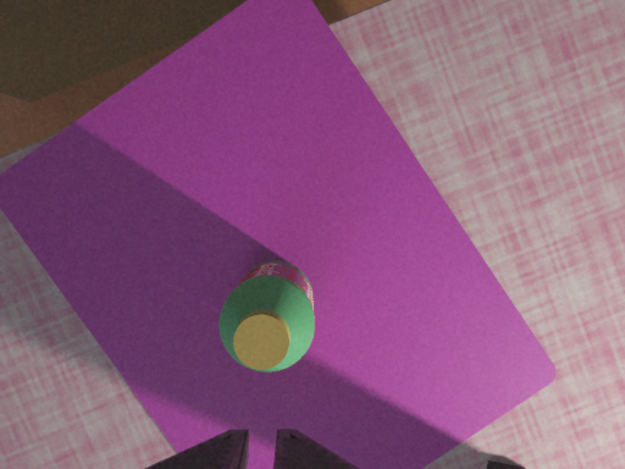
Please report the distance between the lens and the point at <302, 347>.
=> 31.8 centimetres
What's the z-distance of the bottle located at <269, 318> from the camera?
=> 28.4 centimetres
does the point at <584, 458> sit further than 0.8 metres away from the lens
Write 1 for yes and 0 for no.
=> 0
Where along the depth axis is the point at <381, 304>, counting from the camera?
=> 41.5 centimetres
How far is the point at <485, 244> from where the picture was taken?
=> 41.5 centimetres
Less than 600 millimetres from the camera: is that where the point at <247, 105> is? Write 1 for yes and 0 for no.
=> 1
